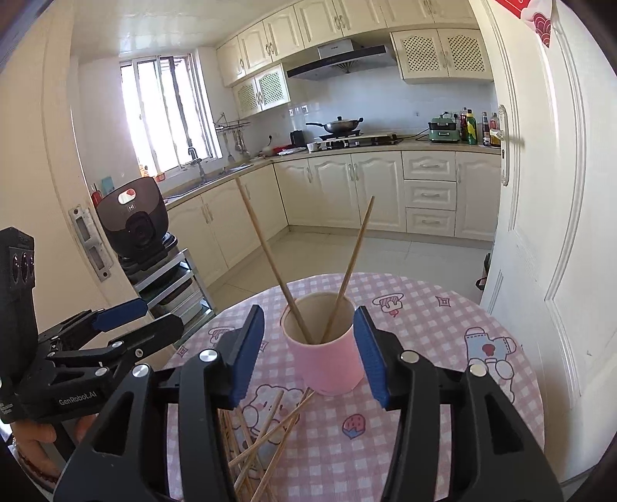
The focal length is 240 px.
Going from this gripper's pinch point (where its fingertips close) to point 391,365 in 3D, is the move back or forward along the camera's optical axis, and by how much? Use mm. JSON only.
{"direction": "back", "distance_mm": 58}

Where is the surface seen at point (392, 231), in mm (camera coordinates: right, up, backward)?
(696, 165, -1868)

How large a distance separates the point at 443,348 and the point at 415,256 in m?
1.485

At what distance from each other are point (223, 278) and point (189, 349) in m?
1.548

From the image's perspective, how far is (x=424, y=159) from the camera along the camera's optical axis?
142.3cm

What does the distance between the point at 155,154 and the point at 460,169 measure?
2477 millimetres

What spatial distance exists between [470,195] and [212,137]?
2415 millimetres

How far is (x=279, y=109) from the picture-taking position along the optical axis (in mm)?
2335

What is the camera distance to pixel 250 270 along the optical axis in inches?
76.13

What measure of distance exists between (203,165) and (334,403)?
2.347 metres

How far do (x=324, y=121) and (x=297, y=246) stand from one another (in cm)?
129.3

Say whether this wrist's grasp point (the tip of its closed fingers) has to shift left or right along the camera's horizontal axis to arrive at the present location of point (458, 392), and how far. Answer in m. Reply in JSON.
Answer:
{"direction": "right", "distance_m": 0.048}

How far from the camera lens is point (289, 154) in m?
2.104

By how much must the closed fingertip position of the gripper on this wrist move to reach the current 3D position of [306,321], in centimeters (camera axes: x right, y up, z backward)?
(-0.3, -4.1, -13.0)

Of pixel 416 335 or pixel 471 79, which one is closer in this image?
pixel 416 335

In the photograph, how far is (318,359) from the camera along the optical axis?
0.210m

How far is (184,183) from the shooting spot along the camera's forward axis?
196.5 centimetres

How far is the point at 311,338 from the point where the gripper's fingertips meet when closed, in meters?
0.141

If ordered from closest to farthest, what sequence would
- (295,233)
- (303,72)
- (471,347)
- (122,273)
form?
(471,347)
(122,273)
(303,72)
(295,233)

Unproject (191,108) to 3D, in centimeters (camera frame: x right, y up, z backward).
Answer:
(-121.6, 149.6, -194.4)

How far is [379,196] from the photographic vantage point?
5.806 feet

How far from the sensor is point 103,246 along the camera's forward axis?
30.2 centimetres

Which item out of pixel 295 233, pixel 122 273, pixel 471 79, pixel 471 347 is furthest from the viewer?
pixel 295 233

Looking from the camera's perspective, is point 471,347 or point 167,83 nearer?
point 471,347

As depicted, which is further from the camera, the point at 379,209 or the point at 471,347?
the point at 379,209

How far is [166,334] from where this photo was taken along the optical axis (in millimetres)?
120

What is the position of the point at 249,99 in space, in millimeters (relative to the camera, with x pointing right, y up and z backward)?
(-635, 1648, -2151)
